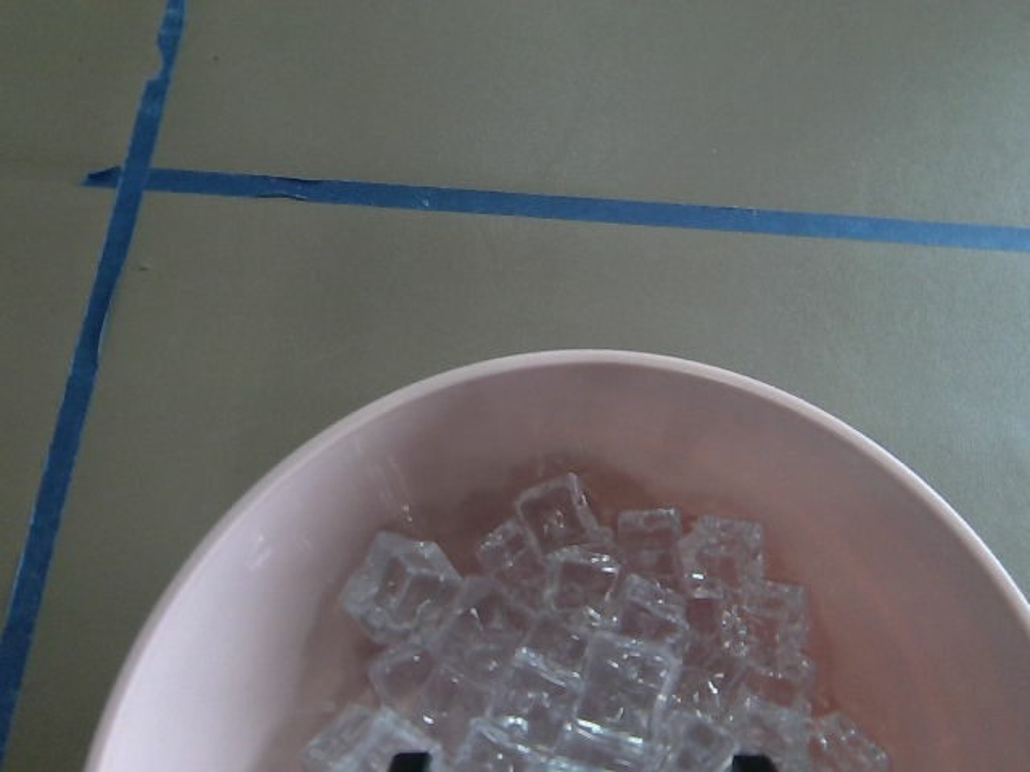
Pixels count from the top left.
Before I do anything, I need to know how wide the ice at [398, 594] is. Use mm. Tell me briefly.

The real-world width of the ice at [398, 594] is close to 29mm.

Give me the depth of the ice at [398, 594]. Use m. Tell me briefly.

The ice at [398, 594] is at a depth of 0.207m.

